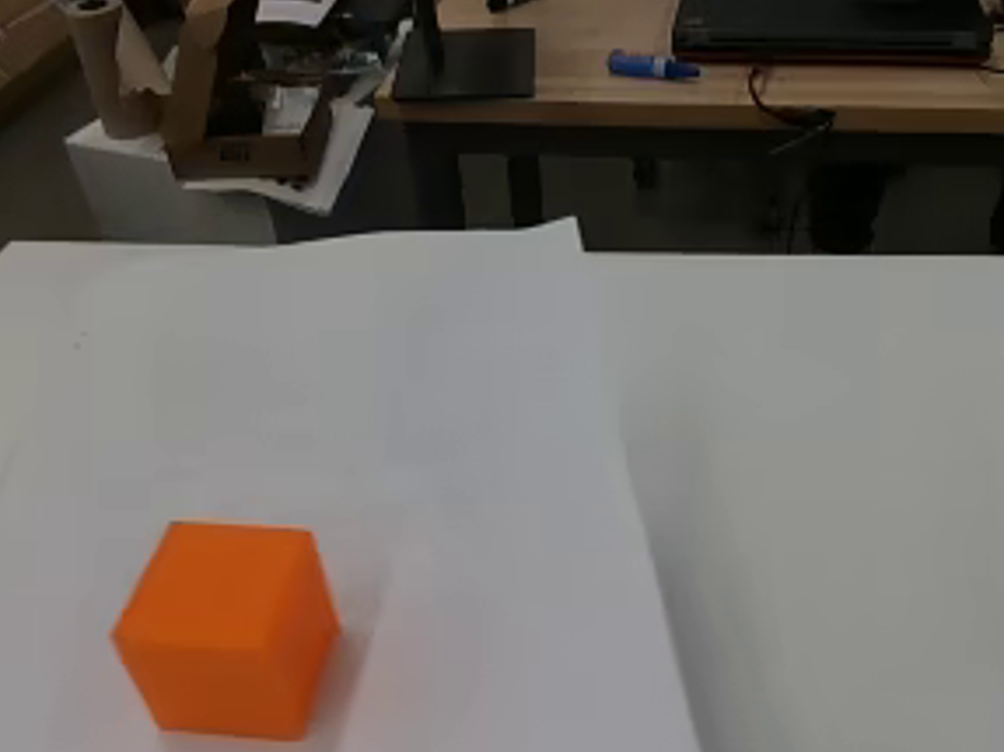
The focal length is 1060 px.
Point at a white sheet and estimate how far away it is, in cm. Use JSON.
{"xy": [456, 519], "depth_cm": 34.6}
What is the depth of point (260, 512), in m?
0.354
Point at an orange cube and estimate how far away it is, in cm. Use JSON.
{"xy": [229, 631], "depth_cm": 26.7}
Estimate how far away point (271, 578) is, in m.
0.278
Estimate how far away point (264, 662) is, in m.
0.266
